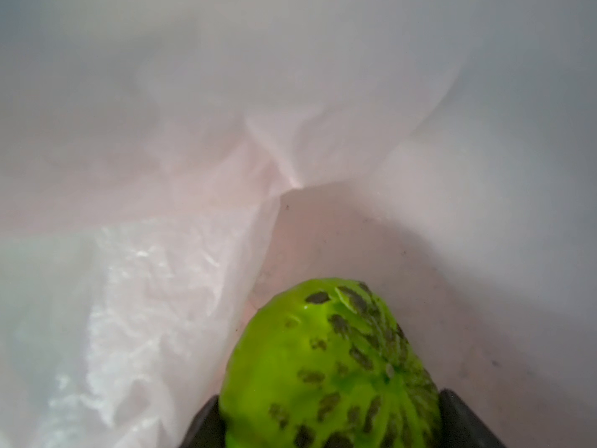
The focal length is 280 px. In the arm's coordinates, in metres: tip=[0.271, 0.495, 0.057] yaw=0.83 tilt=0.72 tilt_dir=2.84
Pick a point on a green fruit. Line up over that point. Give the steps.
Green fruit: pixel (328, 400)
Going straight down, the gripper lands at: (324, 405)
Gap right in the image ~ 0.010 m
Gap up in the image ~ 0.010 m
Image right, in the arm's axes = (cos(yaw), sin(yaw)) = (cos(0.83), sin(0.83)) = (0.675, 0.738)
Image up, in the arm's axes = (-sin(yaw), cos(yaw)) = (-0.738, 0.675)
Move = gap right * image right + gap up * image up = 0.010 * (0.675, 0.738) + 0.010 * (-0.738, 0.675) = (-0.001, 0.014) m
Goal = tip + move = (0.271, 0.495) + (-0.001, 0.014) = (0.270, 0.509) m
Length of the move = sqrt((-0.001)**2 + 0.014**2) = 0.014 m
Lined up already (within 0.02 m)? 0.014 < 0.02, so yes
